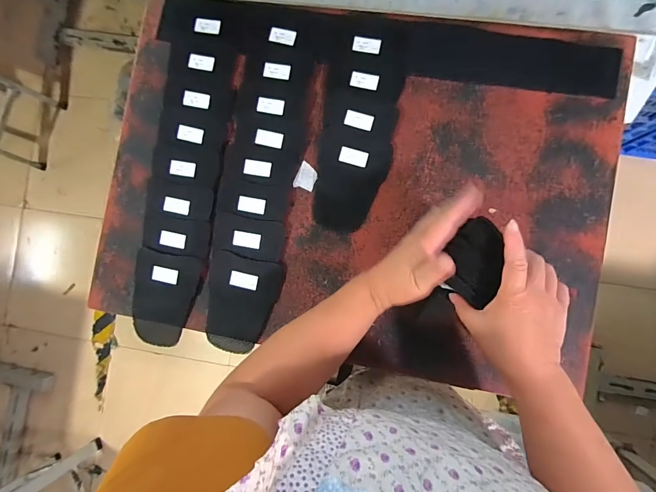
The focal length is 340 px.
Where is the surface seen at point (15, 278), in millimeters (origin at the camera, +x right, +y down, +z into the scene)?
(-1289, 134, 1416)

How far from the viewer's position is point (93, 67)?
56.44 inches

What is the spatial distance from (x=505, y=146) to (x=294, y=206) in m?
0.305

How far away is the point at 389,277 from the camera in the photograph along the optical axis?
1.229ft

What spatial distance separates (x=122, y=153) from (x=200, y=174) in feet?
0.424

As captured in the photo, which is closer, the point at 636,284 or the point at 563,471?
the point at 563,471

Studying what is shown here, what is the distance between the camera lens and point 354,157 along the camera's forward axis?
486mm

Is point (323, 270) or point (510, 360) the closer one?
point (510, 360)

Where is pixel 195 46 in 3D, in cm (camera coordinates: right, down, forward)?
(-19.8, -30.1, 51.6)

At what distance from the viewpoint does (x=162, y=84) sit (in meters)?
0.520

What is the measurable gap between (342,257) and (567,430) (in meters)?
0.306

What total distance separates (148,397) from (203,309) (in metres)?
1.205

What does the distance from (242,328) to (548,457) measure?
0.376 meters

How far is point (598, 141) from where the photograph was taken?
45.7 cm

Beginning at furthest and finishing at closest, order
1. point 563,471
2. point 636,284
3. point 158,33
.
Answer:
point 636,284 → point 158,33 → point 563,471

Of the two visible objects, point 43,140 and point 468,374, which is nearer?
point 468,374

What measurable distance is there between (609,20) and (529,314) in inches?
12.91

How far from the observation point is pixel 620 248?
1.313m

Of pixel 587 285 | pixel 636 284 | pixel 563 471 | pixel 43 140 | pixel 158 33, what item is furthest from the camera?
pixel 43 140

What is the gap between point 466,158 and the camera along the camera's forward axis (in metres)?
0.478

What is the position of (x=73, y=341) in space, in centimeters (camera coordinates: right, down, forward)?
(-98.7, 37.0, 133.5)

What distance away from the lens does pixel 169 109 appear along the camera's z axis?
512 millimetres

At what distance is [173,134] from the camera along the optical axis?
510 mm
